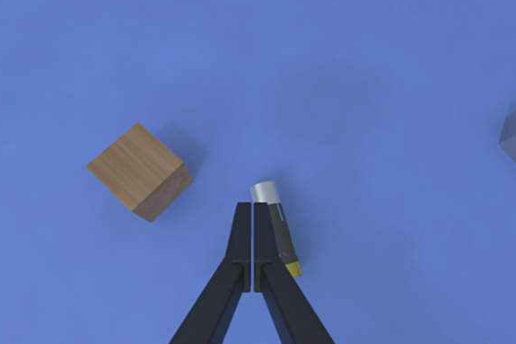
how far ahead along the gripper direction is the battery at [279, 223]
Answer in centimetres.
2.6cm.
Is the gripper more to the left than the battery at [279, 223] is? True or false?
True.
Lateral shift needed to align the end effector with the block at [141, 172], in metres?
Left by 0.051m.
